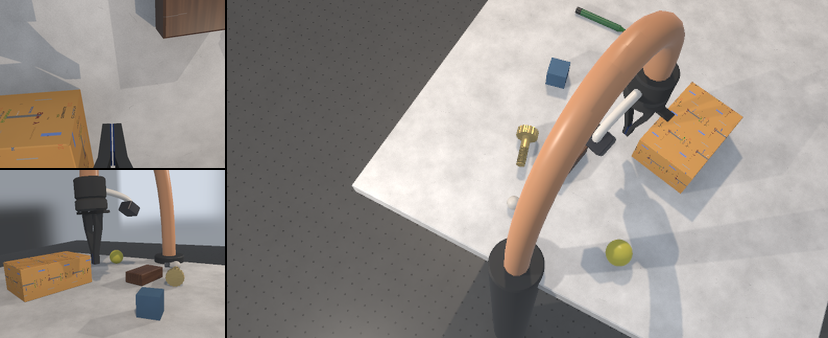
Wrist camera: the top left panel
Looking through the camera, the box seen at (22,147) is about 0.126 m away.
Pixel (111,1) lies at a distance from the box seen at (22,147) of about 0.114 m.
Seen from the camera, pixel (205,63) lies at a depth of 0.171 m.
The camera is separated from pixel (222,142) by 0.221 m.
